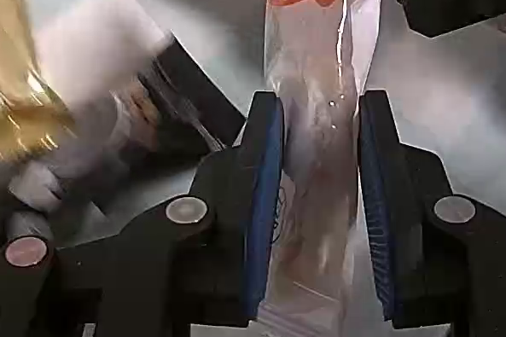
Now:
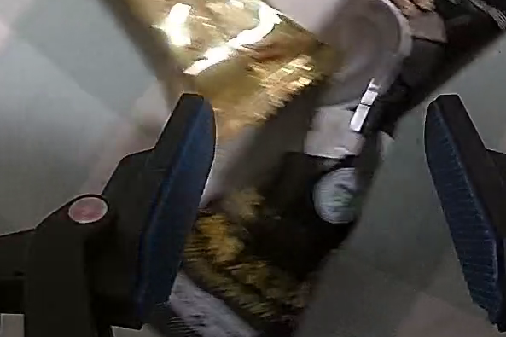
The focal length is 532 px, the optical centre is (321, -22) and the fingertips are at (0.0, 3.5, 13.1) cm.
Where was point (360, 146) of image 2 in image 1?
[58, 207]
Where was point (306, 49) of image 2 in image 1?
[56, 118]
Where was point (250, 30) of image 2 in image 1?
[18, 88]
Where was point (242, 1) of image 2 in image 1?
[19, 62]
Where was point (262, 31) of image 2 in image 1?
[28, 92]
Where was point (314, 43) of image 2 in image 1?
[65, 116]
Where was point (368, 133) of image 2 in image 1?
[67, 201]
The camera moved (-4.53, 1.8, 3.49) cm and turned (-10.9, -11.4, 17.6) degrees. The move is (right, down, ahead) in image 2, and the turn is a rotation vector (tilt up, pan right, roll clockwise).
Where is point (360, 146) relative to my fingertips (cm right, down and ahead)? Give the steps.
In image 1: (58, 207)
Lens distortion: too large to triangulate
Depth by eye ≈ 13.8 cm
Right of the camera = (x − centre x) × depth / focal length = (360 − 321) × 13.8 / 532 = 1.0 cm
Down from the camera = (y − centre y) × depth / focal length = (146 − (-22)) × 13.8 / 532 = 4.4 cm
From the fingertips = (right, down, depth) − fingertips = (1.0, 4.4, 13.8) − (0.0, 3.5, 13.1) = (1.0, 0.9, 0.7) cm
Between the fingers? maybe
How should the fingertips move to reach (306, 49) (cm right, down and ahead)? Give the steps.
In image 1: (56, 118)
Lens distortion: too large to triangulate
Depth by eye ≈ 16.9 cm
Right of the camera = (x − centre x) × depth / focal length = (306 − 321) × 16.9 / 532 = -0.5 cm
Down from the camera = (y − centre y) × depth / focal length = (49 − (-22)) × 16.9 / 532 = 2.3 cm
From the fingertips = (right, down, depth) − fingertips = (-0.5, 2.3, 16.9) − (0.0, 3.5, 13.1) = (-0.5, -1.2, 3.8) cm
Between the fingers? no
